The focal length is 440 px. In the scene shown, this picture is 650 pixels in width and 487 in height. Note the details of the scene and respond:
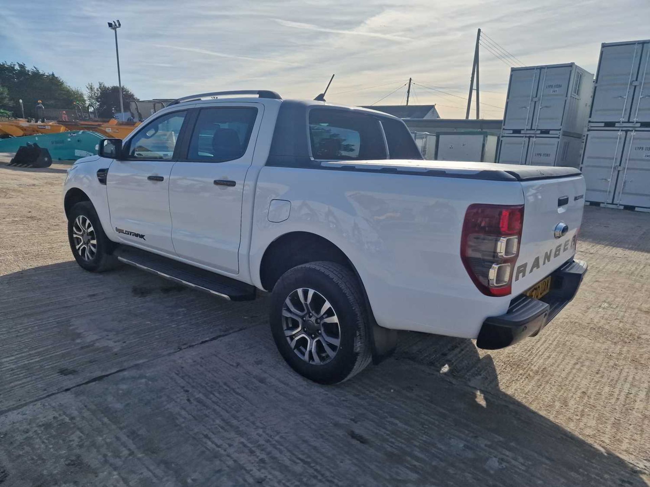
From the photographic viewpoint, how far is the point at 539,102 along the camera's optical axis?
42.8 feet

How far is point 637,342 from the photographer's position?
12.2 ft

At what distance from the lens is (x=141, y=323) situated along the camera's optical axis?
3.72 meters

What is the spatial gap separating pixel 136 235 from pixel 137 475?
8.70 feet

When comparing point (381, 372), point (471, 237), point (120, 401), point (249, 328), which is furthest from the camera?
point (249, 328)

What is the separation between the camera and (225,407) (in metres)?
2.64

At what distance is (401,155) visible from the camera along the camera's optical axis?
4266mm

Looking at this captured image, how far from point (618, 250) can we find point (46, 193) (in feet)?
39.4

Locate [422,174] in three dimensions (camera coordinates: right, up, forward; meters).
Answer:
(0.52, 0.37, 2.37)

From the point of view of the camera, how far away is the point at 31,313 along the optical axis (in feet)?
12.5

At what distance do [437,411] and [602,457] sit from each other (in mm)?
867

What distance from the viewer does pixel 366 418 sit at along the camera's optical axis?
2.61 meters

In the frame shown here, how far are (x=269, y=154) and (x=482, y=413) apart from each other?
221 centimetres

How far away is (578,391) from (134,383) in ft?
9.54

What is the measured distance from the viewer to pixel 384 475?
2.16m

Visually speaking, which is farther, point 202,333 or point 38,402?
point 202,333

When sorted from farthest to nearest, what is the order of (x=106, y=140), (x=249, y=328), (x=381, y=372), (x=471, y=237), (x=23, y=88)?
(x=23, y=88), (x=106, y=140), (x=249, y=328), (x=381, y=372), (x=471, y=237)

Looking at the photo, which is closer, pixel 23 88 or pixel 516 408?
pixel 516 408

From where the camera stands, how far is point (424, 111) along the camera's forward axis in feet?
146

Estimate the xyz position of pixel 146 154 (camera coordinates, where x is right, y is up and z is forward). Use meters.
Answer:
(-1.67, 0.83, 4.16)

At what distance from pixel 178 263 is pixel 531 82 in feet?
41.8

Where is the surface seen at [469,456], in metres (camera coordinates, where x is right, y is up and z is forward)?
(0.76, -1.12, 2.32)

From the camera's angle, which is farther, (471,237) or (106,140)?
(106,140)
